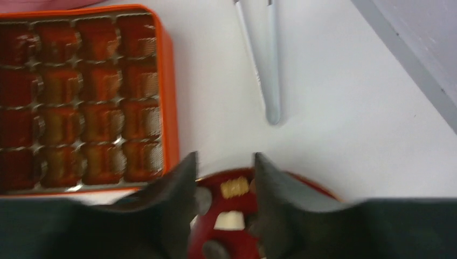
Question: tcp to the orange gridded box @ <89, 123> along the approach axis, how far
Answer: Close to 83 millimeters.

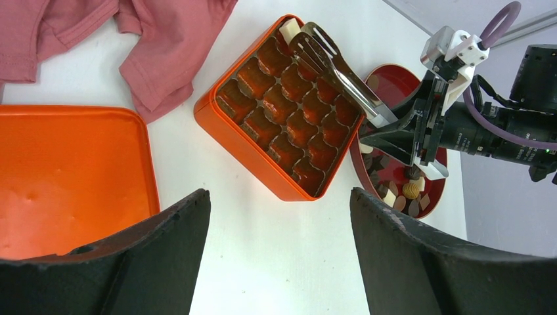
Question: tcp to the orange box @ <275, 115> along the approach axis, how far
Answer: Close to 191 millimeters.

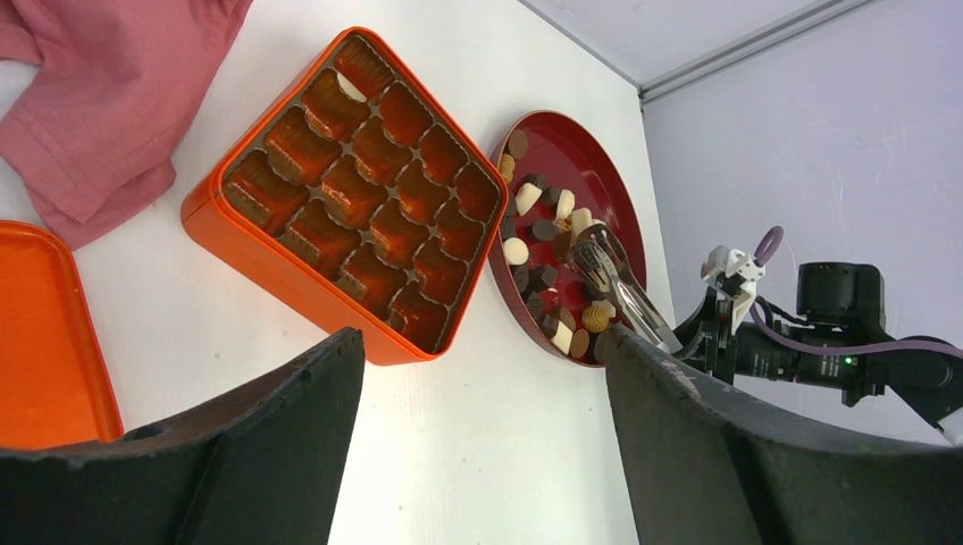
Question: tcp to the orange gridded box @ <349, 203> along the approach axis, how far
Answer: Close to 173 millimeters.

